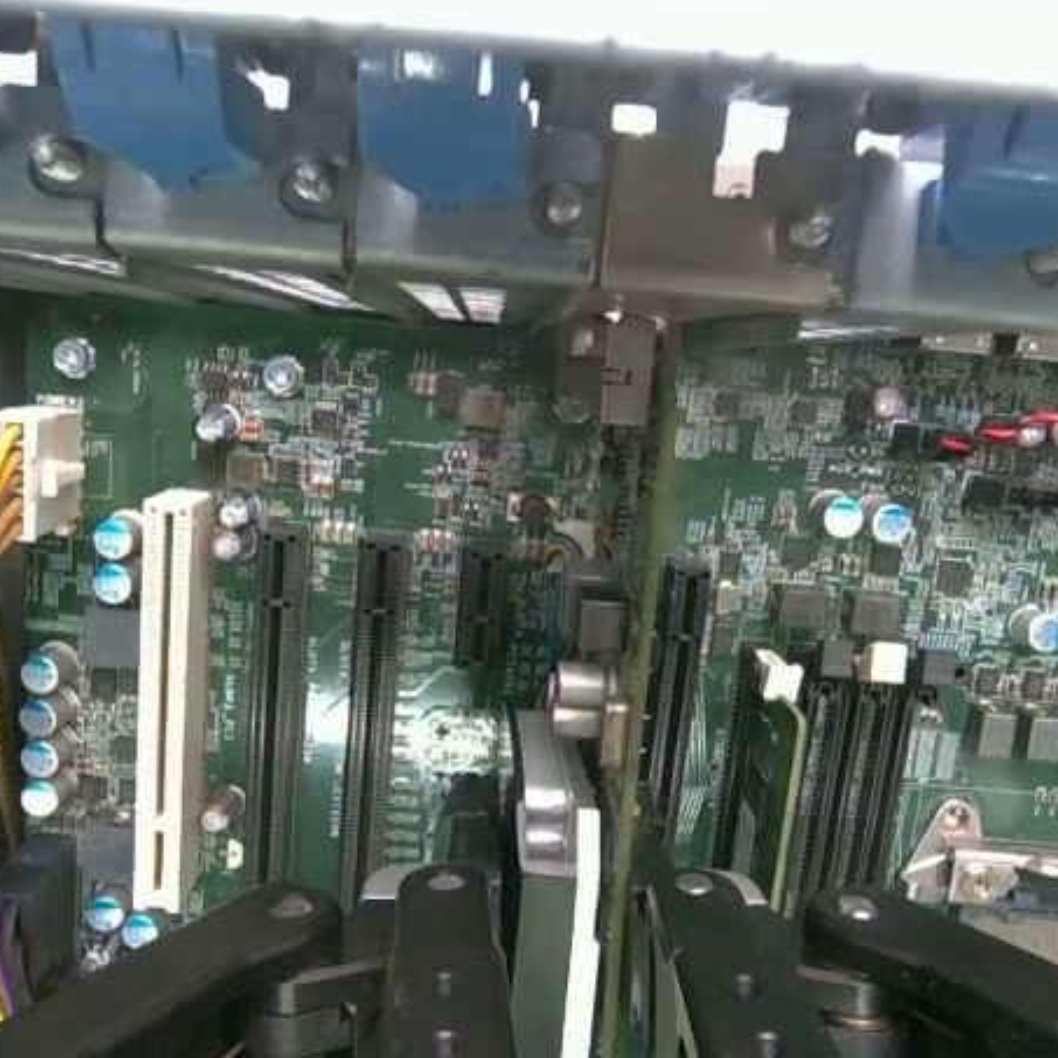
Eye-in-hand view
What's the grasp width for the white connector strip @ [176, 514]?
Width-wise, the white connector strip @ [176, 514] comes in at 1.3 centimetres.
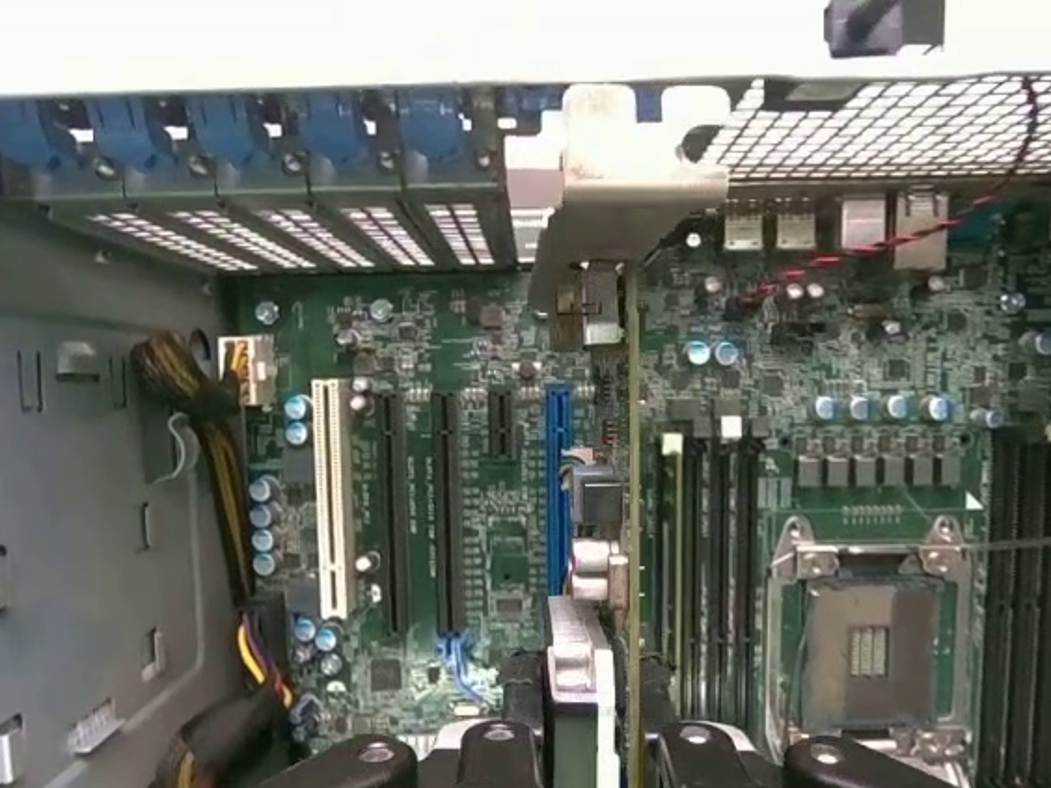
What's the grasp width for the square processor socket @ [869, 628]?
Width-wise, the square processor socket @ [869, 628] comes in at 4.8 centimetres.
